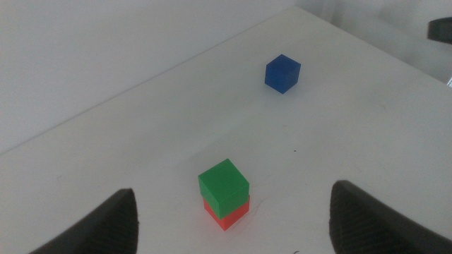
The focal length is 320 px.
Sorting by position in the frame with the lowest in the image listed first, which of the blue cube at pixel column 283, row 74 or the red cube at pixel column 227, row 221 comes first? the red cube
After exchanging the positions of the blue cube at pixel column 283, row 74 and the green cube at pixel column 222, row 185, would the camera see the green cube at pixel column 222, row 185 as the more distant of the two? yes
